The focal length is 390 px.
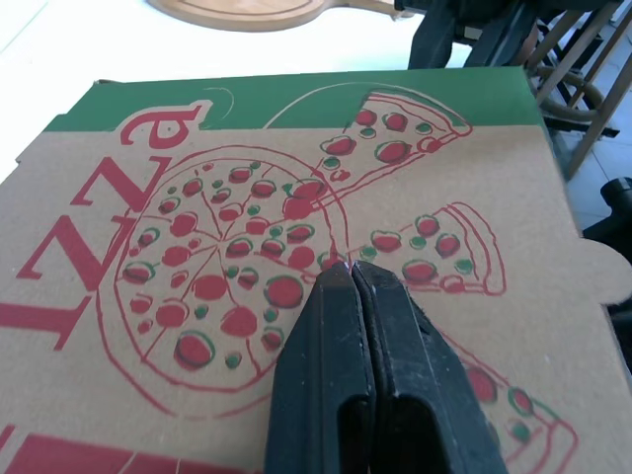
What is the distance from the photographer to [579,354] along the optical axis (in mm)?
86

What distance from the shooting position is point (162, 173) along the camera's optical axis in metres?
0.148

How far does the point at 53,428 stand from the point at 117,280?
0.138ft

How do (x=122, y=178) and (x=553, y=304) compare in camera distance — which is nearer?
(x=553, y=304)

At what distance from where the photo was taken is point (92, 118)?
0.565 ft

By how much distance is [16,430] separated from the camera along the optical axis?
92mm

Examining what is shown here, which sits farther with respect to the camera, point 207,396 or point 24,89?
point 24,89

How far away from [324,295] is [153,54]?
1.034 ft

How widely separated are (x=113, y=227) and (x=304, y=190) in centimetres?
6.7

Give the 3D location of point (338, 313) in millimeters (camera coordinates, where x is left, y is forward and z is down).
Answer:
(-4, 71, 14)

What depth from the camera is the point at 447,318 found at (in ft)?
0.314

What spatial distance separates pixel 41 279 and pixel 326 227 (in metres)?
0.090

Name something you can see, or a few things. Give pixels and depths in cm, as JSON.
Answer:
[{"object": "pizza drawing", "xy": [228, 257], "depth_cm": 12.0}]

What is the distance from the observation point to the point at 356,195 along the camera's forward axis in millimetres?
128

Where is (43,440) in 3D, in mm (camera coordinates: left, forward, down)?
(62, 89, 46)

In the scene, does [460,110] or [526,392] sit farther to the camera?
[460,110]

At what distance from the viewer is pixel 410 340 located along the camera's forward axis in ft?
0.215

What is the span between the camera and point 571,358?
8.5 cm
